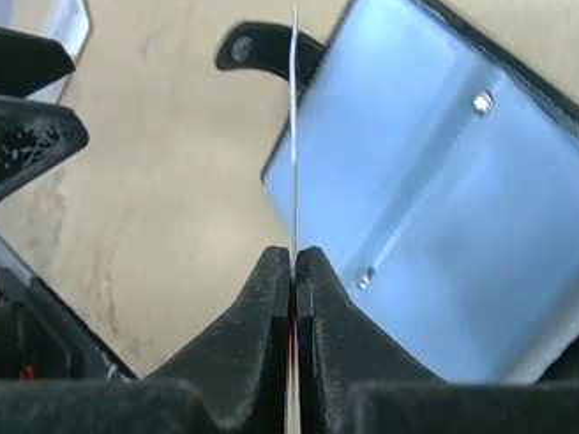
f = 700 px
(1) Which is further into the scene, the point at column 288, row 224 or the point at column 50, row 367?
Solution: point at column 50, row 367
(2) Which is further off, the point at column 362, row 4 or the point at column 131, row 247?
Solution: point at column 131, row 247
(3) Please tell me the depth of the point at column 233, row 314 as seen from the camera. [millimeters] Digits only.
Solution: 104
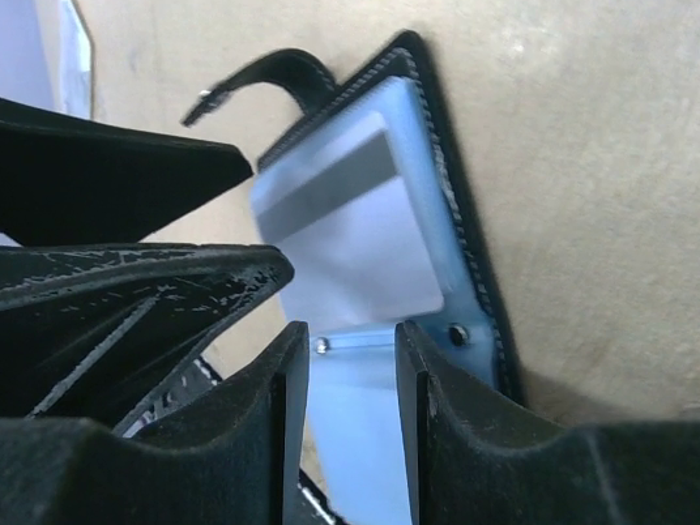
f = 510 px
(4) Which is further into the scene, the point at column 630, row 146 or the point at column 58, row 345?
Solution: point at column 58, row 345
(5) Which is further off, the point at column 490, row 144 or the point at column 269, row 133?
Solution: point at column 269, row 133
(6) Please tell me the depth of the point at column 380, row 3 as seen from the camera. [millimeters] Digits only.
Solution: 139
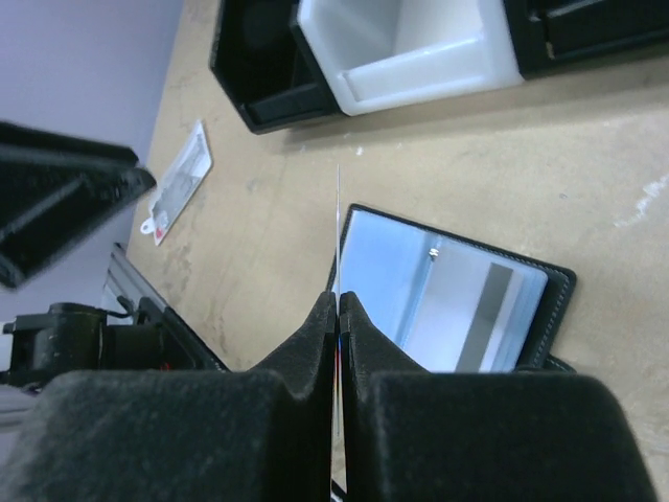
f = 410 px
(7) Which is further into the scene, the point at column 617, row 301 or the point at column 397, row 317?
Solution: point at column 397, row 317
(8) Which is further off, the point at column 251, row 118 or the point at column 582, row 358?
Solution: point at column 251, row 118
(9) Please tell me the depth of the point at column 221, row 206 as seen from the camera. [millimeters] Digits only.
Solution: 459
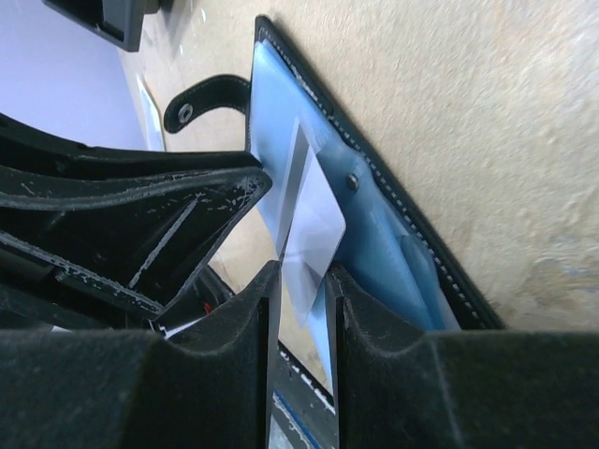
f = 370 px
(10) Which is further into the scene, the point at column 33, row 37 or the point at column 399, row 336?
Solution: point at column 33, row 37
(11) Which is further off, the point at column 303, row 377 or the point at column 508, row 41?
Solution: point at column 303, row 377
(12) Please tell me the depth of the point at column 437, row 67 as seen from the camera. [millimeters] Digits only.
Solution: 90
